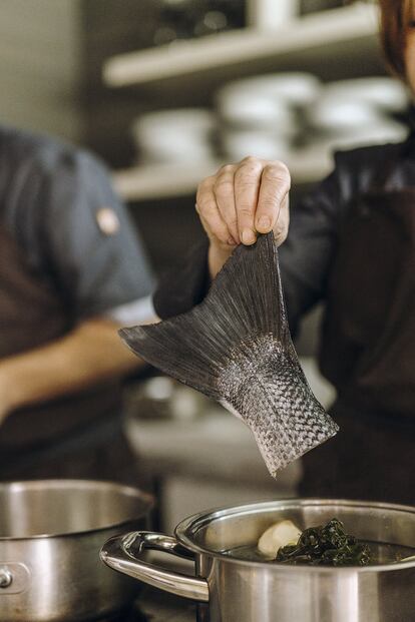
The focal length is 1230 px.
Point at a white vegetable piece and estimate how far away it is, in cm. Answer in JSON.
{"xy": [278, 538], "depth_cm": 141.8}
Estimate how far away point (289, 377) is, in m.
1.41
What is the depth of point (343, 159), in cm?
195.6
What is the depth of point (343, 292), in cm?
191.7
